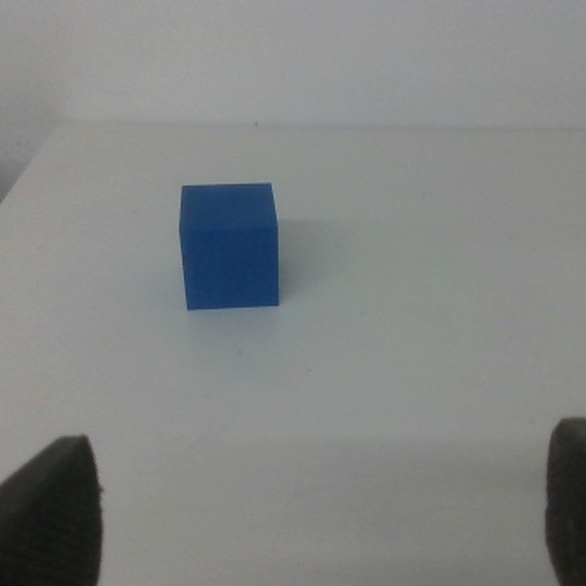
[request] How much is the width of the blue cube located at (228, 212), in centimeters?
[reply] 4.9 centimeters.
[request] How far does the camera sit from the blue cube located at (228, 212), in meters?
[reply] 0.385 meters.
